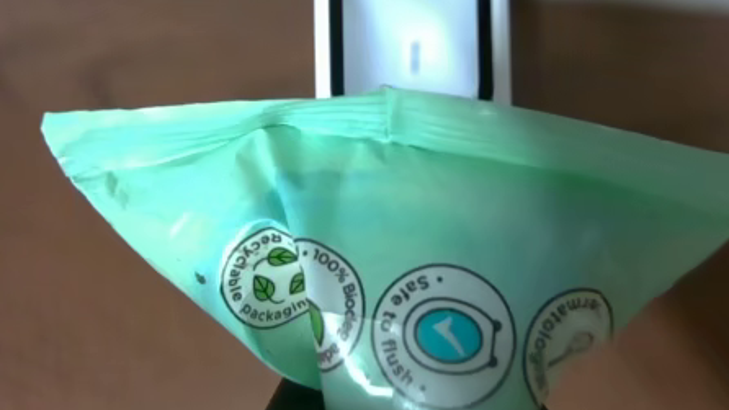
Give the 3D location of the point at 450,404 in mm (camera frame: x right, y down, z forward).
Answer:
(10, 23, 63)

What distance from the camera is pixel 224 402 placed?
271 mm

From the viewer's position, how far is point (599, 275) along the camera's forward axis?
62 millimetres

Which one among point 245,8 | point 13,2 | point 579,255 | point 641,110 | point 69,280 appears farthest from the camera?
point 13,2

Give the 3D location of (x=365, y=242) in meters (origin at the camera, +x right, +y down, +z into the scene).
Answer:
(0.000, 0.004, 0.061)

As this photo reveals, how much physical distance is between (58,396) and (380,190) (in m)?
0.291

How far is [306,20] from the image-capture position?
322 mm

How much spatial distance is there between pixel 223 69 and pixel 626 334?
10.44 inches

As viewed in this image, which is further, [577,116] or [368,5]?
[577,116]

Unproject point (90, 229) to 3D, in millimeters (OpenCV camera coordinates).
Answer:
(-154, 13, 306)

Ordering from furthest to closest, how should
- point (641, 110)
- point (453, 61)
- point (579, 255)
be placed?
point (641, 110), point (453, 61), point (579, 255)

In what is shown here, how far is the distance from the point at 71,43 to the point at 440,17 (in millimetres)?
254

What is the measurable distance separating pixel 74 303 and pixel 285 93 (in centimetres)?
16.2

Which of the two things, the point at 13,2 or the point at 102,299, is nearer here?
the point at 102,299

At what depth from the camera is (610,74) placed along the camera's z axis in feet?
0.936

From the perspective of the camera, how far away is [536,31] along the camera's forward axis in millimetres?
298

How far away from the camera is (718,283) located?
0.251 meters

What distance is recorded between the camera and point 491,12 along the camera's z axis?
0.712 ft

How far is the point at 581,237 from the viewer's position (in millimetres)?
61

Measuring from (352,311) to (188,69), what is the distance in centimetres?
29.9

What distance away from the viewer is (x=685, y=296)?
252mm

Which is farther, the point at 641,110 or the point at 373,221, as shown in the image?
the point at 641,110

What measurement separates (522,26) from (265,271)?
11.04 inches
